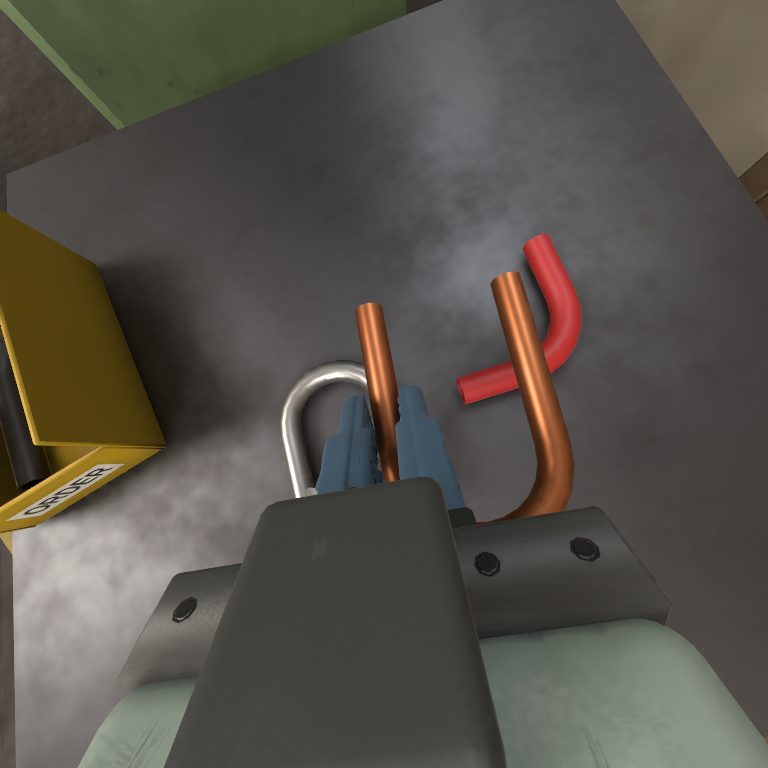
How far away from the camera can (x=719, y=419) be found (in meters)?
0.237

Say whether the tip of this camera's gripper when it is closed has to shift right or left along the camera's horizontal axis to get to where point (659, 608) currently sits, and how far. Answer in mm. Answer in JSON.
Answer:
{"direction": "right", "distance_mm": 41}

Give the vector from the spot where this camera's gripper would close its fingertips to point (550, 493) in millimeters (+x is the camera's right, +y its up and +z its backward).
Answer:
(69, -31, 19)

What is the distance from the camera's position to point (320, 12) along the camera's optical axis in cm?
71.2

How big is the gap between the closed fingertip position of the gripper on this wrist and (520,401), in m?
0.147

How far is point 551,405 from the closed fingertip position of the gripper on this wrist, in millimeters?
74

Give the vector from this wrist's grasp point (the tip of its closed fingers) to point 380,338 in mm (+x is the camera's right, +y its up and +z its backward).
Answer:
(-3, 38, -5)

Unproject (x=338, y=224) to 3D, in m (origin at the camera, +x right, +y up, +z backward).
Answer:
(-0.044, 0.154, -0.315)

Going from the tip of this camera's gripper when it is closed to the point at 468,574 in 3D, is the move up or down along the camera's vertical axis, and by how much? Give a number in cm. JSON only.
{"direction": "down", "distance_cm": 2.0}

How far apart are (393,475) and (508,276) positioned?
111 millimetres

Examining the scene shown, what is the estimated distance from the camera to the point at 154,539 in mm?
275

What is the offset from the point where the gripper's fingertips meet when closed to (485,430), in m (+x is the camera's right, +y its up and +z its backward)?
(0.079, -0.022, -0.100)

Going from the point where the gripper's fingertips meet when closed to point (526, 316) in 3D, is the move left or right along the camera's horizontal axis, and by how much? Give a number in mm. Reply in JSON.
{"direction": "right", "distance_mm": 66}

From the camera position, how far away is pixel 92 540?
28.2 centimetres

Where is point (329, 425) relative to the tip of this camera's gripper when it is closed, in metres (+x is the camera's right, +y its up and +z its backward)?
(-0.047, -0.020, -0.118)

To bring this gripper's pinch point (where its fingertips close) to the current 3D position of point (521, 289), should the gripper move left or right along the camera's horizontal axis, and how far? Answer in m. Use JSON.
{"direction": "right", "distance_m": 0.066}

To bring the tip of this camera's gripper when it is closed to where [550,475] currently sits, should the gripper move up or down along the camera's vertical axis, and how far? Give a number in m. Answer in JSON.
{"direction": "down", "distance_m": 0.024}

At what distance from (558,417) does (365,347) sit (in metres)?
0.094

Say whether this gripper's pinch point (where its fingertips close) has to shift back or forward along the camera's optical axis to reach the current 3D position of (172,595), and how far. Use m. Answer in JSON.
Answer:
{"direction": "back", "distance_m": 0.088}

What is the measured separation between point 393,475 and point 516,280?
11.1 centimetres
